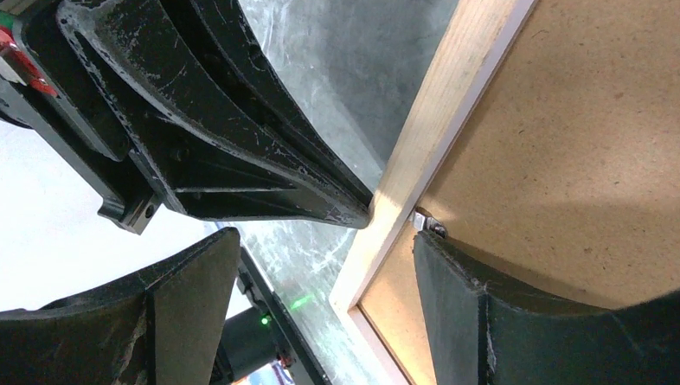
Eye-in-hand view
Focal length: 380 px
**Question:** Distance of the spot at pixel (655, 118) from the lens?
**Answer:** about 0.08 m

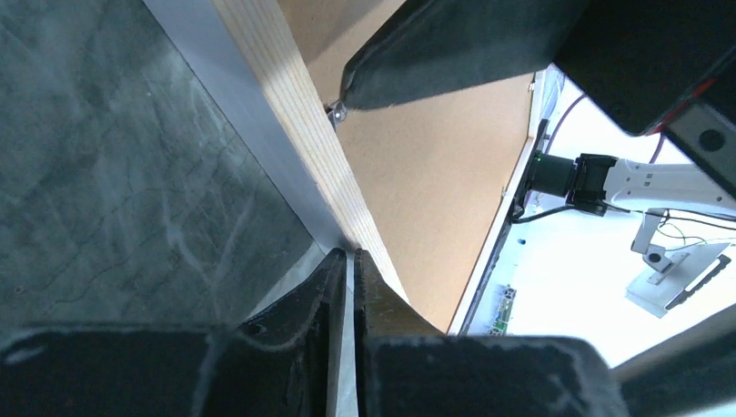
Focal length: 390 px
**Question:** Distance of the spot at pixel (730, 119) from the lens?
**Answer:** about 0.10 m

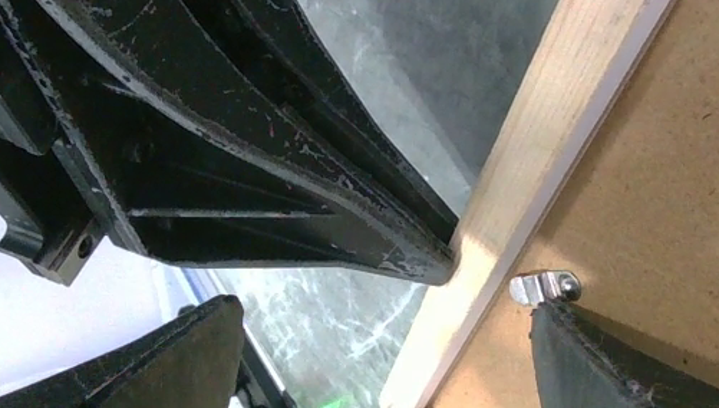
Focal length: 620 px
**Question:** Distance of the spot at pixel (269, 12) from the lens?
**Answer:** about 0.13 m

